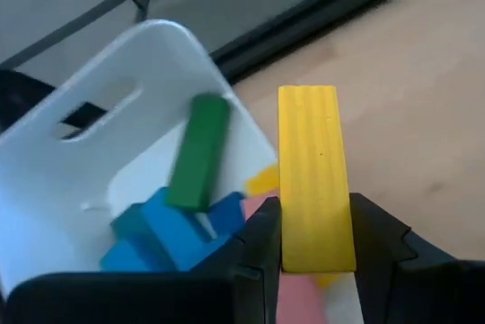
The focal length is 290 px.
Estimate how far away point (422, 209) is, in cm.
17.6
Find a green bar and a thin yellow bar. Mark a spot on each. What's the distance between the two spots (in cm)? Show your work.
Green bar: pixel (198, 153), depth ~ 18.4 cm
Thin yellow bar: pixel (317, 175), depth ~ 9.9 cm
Offset in the image plane ~ 6.4 cm
Depth offset = 18.4 - 9.9 = 8.5 cm
Total distance = sqrt(offset in the image plane**2 + depth offset**2) = sqrt(6.4**2 + 8.5**2) = 10.6 cm
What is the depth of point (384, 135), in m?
0.187
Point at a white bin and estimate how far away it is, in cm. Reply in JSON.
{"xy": [96, 127], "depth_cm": 17.2}
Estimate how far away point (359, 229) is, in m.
0.083
